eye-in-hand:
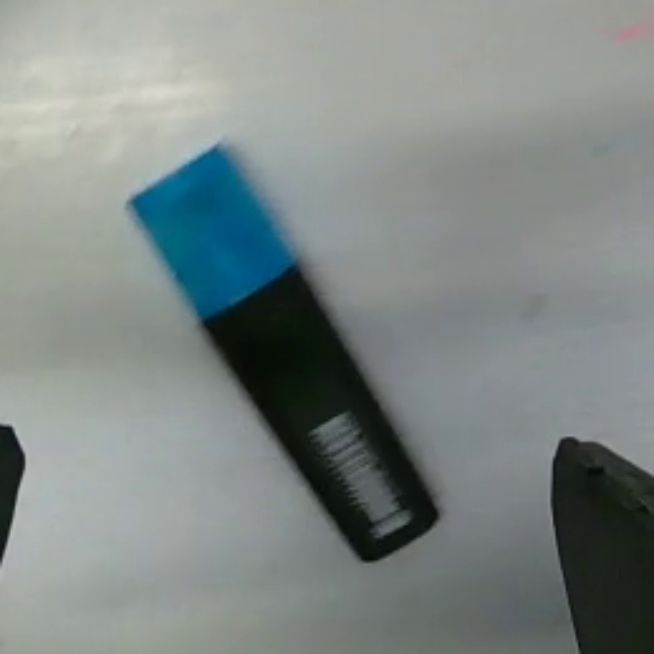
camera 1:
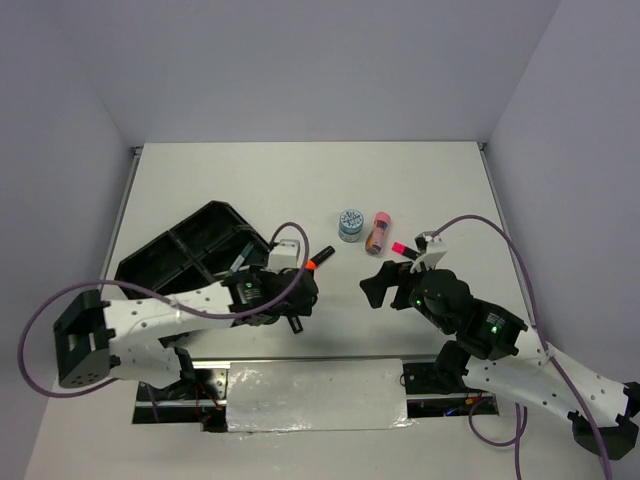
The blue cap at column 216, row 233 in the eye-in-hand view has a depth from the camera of 0.22 m.
